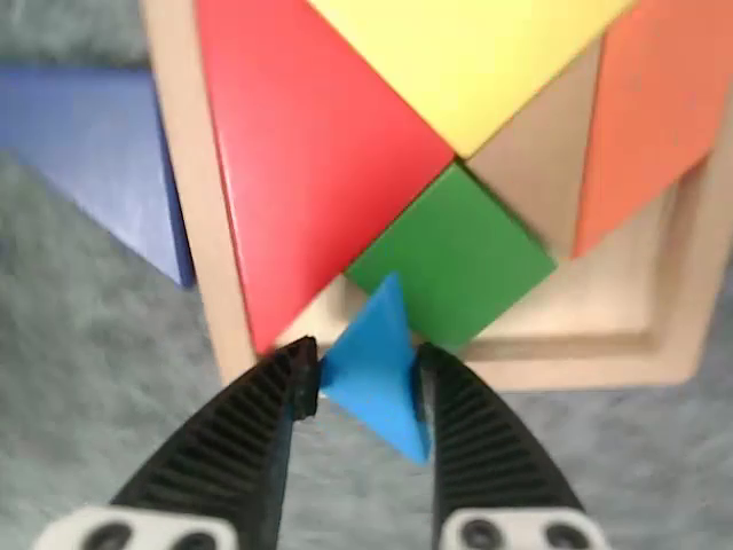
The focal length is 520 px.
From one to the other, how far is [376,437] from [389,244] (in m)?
0.07

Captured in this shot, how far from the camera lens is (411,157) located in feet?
0.38

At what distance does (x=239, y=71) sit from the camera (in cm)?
10.9

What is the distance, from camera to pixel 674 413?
0.15m

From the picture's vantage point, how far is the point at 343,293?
5.45 inches

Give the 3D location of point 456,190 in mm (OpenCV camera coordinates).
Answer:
(22, -18, 118)

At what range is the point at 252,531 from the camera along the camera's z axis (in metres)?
0.08

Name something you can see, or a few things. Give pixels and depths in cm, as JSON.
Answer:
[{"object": "red triangle", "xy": [298, 173], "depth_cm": 11.8}, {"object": "green square", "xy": [452, 259], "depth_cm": 12.5}, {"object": "dark-blue triangle", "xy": [92, 148], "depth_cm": 11.6}, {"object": "small light-blue triangle", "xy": [379, 379], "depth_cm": 12.2}, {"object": "square wooden tray", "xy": [573, 369], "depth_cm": 14.4}]

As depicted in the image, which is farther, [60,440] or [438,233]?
[60,440]

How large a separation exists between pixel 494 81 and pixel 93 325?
0.406ft

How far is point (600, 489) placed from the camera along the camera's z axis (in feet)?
0.55

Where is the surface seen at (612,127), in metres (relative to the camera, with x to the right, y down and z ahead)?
(0.054, -0.031, 0.113)

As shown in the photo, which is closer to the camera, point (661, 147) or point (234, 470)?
point (234, 470)

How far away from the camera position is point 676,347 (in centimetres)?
14.0

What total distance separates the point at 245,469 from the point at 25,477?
0.14 metres

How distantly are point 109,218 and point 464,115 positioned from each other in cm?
8.5

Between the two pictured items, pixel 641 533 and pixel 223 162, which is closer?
pixel 223 162

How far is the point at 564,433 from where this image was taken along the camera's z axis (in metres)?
0.16
